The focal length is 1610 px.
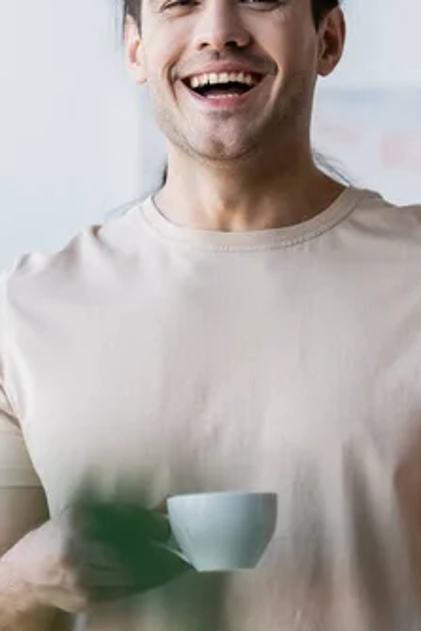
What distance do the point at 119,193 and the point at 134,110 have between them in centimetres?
17

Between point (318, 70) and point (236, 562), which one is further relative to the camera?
point (318, 70)

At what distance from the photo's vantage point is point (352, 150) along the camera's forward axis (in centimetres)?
313

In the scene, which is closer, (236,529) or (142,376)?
(236,529)

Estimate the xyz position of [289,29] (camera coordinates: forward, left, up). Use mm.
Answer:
(1666, -82, 296)

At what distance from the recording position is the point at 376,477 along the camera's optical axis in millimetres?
1457

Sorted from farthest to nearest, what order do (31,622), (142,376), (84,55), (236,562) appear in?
(84,55)
(142,376)
(236,562)
(31,622)

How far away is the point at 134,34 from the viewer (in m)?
1.79

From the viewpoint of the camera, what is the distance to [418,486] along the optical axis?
1.47 metres

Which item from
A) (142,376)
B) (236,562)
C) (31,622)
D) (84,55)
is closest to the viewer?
(31,622)

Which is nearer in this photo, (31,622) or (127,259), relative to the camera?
(31,622)

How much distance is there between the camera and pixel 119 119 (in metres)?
3.19

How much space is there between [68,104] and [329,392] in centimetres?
180

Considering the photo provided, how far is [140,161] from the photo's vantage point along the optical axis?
10.4 feet

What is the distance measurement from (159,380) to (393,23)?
70.8 inches

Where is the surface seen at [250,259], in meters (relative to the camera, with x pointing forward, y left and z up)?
(1.61, -0.04, 0.06)

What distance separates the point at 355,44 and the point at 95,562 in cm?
294

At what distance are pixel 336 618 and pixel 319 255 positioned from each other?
39 centimetres

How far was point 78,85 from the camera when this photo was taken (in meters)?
3.19

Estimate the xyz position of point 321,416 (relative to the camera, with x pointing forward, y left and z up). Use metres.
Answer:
(1.49, -0.10, -0.09)

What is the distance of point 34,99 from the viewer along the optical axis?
126 inches

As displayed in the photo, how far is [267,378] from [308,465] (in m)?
0.10

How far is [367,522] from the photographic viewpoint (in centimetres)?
146
